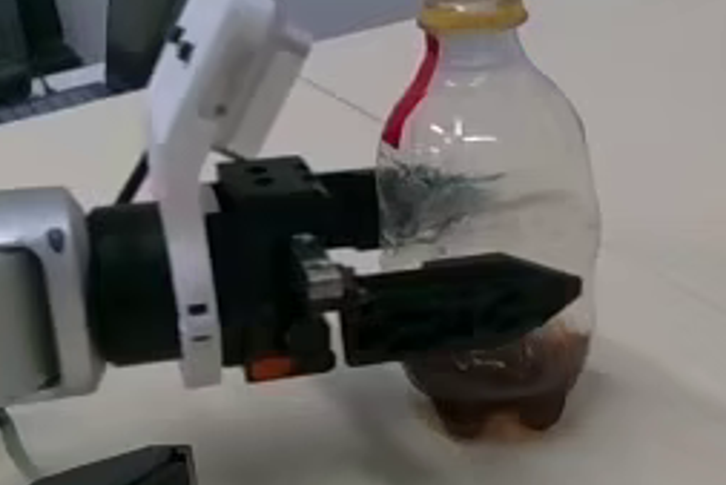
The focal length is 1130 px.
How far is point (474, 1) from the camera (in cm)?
31.7
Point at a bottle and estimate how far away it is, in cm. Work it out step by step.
Position in the image: (483, 156)
Edges: (379, 204), (593, 189)
Apparent size = √((593 - 379)² + (204 - 189)²) = 215 px
Physical size ≈ 6.7 cm
Depth = focal length × physical size / apparent size = 1130 × 6.7 / 215 = 35.2 cm
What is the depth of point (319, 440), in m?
0.363
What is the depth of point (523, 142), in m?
0.329
